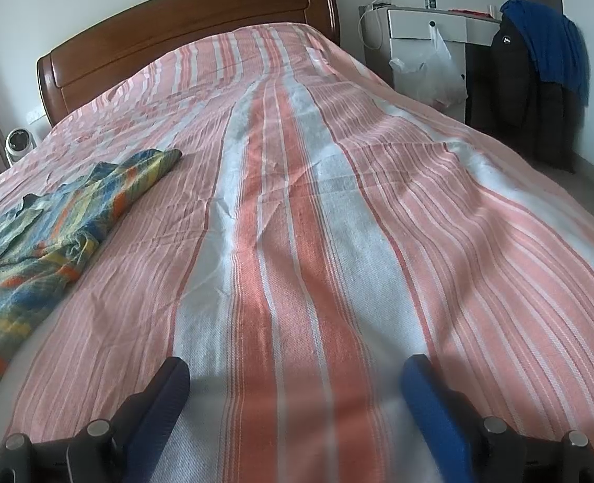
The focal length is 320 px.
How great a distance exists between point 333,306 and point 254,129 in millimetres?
256

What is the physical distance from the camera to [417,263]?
139 mm

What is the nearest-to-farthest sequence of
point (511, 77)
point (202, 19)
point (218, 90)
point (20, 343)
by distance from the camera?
point (20, 343) < point (218, 90) < point (511, 77) < point (202, 19)

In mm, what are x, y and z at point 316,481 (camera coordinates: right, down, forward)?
(6, 69, 74)

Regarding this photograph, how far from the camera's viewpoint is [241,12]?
4.332 feet

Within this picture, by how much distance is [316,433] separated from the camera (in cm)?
8.7

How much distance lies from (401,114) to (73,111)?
6.379 ft

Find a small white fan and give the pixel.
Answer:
(20,145)

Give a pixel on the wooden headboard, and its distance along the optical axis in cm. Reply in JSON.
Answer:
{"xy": [189, 28], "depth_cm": 132.4}

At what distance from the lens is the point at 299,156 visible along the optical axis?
0.833ft

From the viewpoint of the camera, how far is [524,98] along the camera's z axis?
1.133m

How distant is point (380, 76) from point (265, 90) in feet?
3.892

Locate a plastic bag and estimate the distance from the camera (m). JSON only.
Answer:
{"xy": [432, 72], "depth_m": 1.236}

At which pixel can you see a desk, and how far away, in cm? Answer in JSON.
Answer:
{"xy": [440, 25], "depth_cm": 113.7}

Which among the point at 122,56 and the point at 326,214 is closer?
the point at 326,214

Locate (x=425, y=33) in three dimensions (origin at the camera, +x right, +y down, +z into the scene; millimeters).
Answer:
(578, -961, 1162)

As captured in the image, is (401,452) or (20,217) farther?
(20,217)

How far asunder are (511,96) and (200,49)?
144.9 cm

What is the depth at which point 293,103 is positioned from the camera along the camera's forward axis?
38.4 cm

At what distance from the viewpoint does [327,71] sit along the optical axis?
0.924 meters

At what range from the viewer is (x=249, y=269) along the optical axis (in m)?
0.154
